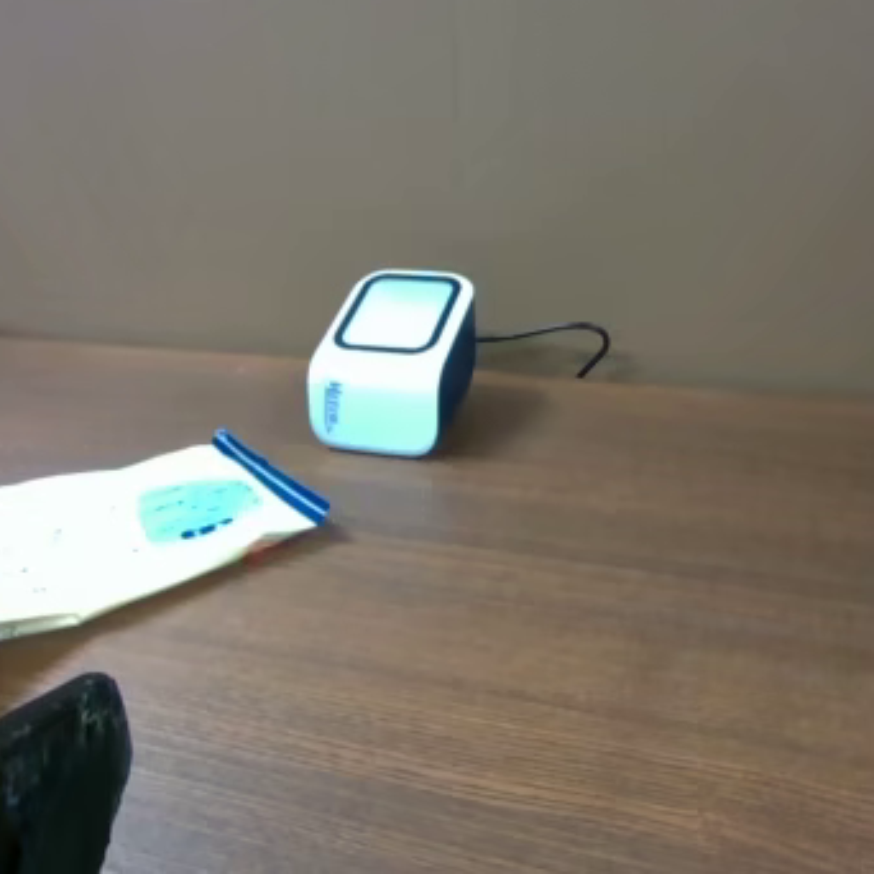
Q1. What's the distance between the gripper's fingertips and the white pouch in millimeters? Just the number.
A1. 369

